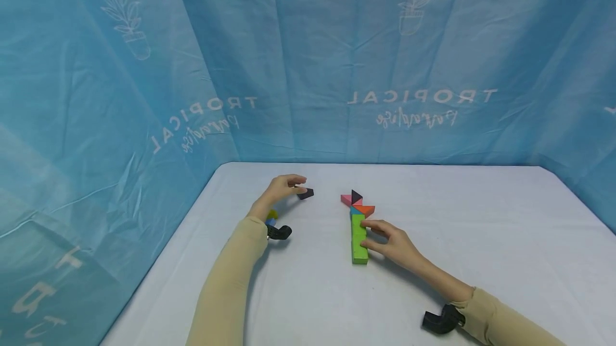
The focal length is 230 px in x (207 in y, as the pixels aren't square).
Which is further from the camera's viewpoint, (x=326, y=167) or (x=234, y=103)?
(x=326, y=167)

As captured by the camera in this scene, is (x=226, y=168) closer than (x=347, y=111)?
No

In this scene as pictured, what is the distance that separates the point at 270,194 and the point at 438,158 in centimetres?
55.4

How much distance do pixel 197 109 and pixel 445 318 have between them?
0.734m

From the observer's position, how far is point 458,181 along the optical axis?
67.5 centimetres

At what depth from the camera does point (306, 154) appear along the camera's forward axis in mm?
773

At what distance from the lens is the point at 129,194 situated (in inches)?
16.56

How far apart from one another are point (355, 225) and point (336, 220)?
64 mm

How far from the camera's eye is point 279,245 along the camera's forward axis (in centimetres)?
53.8

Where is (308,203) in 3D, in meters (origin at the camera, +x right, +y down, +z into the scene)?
(-0.014, 0.094, 0.633)

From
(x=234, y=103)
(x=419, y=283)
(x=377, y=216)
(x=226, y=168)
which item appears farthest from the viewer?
(x=226, y=168)

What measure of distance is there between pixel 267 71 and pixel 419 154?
529 mm

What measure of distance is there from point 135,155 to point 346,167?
0.567 metres

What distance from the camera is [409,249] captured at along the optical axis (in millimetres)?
439

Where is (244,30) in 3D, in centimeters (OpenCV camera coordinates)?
(-15.8, -36.4, 53.6)

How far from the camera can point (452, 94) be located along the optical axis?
23.83 inches

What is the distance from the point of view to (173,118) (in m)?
0.567

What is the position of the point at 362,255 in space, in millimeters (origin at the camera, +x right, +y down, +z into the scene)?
(99, 190, 476)

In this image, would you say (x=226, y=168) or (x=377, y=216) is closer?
(x=377, y=216)

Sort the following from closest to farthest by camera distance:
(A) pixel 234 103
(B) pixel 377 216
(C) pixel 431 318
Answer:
(C) pixel 431 318, (B) pixel 377 216, (A) pixel 234 103

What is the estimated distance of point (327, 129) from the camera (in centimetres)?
71.0

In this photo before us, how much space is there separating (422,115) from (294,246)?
1.722 ft

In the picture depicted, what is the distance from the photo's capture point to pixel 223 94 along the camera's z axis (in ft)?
2.077
